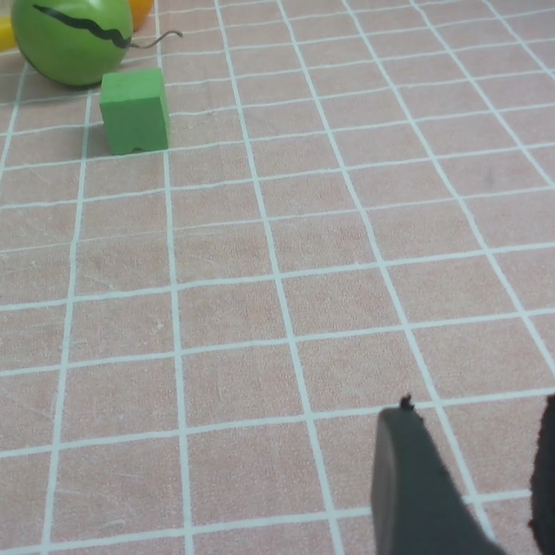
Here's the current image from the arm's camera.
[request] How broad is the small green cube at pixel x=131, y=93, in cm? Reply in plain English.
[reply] Close to 3.8 cm.
